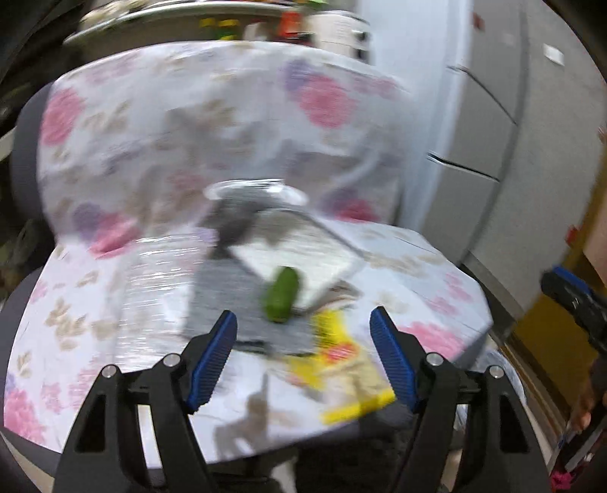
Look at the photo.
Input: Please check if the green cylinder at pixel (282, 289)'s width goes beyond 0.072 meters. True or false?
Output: False.
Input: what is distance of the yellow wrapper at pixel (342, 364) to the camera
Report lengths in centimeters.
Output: About 20.1 centimeters.
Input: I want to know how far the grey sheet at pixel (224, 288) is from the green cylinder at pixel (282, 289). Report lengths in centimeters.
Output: About 6.0 centimeters.
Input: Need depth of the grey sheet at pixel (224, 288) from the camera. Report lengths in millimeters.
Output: About 228 millimeters.
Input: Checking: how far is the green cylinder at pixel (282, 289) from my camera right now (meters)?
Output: About 0.228 meters.
